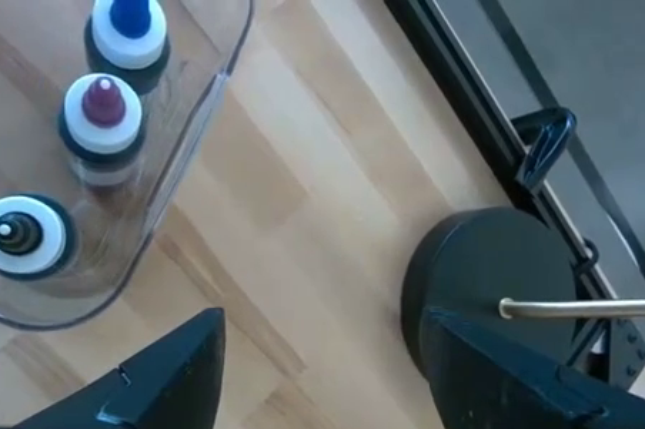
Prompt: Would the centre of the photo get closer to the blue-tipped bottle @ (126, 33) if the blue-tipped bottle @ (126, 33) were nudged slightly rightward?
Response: yes

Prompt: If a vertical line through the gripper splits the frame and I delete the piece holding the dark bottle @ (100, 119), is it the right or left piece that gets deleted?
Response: left

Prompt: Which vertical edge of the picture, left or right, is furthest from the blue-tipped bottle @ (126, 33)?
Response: right

